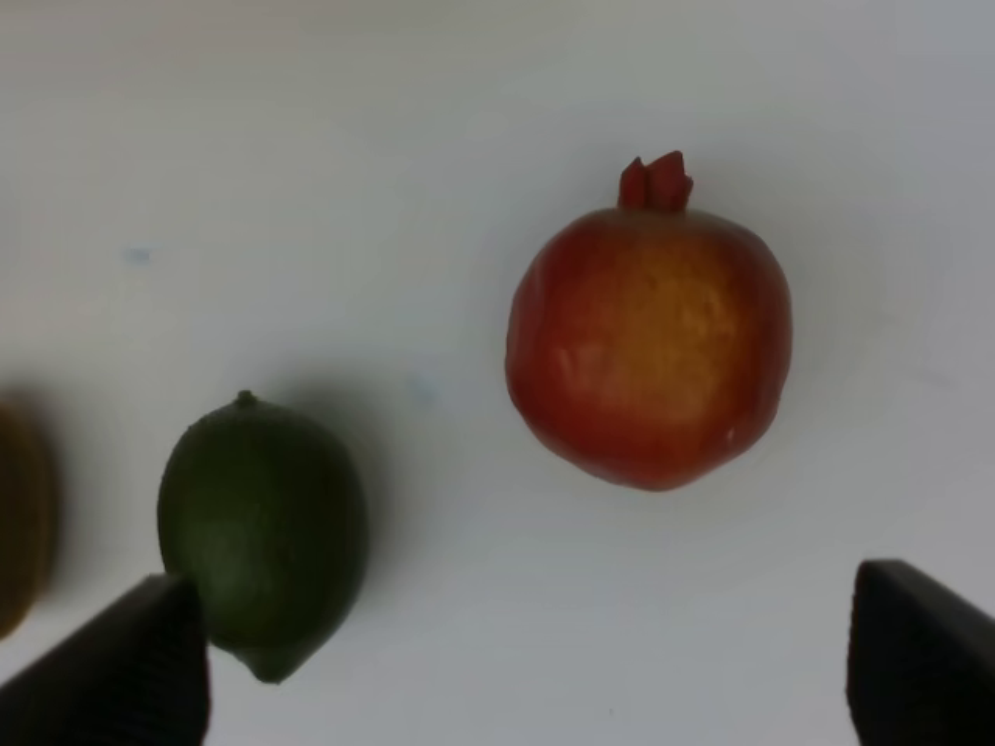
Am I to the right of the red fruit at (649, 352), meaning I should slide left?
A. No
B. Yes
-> A. No
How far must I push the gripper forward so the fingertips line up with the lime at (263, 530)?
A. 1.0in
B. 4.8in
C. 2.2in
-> B. 4.8in
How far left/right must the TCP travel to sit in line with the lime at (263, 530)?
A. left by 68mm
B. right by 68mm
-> A. left by 68mm
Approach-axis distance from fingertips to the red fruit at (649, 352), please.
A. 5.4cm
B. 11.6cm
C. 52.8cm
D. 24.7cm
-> B. 11.6cm
